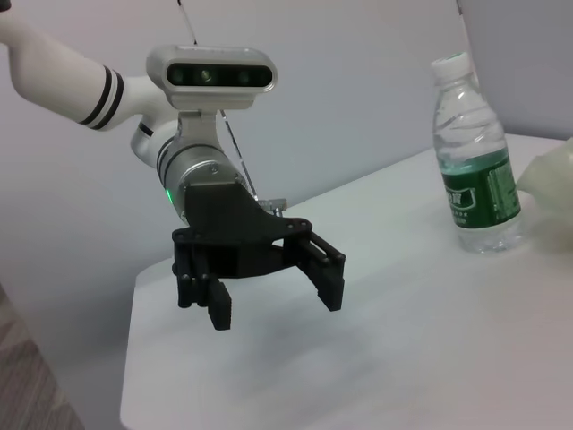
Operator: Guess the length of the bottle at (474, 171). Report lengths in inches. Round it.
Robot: Best guess, 7 inches.
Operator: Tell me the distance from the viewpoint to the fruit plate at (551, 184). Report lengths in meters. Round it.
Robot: I'd estimate 0.50 meters.
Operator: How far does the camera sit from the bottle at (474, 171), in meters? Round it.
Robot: Looks like 0.47 meters.
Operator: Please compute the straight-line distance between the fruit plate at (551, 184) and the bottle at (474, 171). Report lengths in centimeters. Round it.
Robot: 8 centimeters
